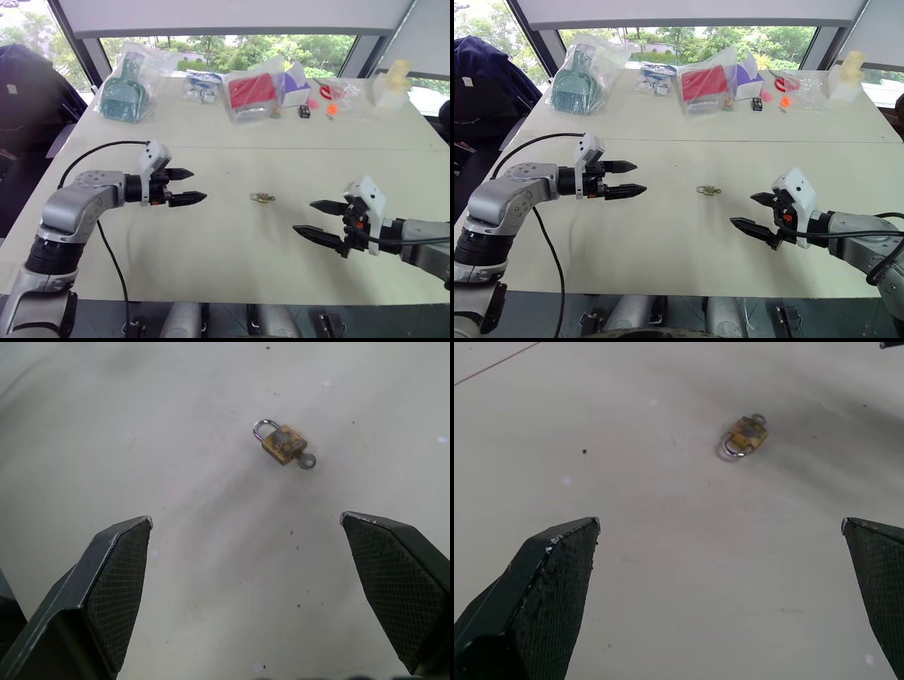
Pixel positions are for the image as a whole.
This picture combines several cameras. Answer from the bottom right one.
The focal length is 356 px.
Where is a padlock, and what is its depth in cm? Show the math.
Location: (746, 435)
Edge pixels: (732, 425), (756, 450)
Span in the image = sqrt((756 - 732)^2 + (450 - 425)^2) = 35 px
Actual span ≈ 2.5 cm
Depth = focal length * actual span / span in the image = 356 * 2.5 / 35 = 25.4 cm
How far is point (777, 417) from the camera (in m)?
0.267
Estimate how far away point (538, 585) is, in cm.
6.4
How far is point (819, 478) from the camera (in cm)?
24.0
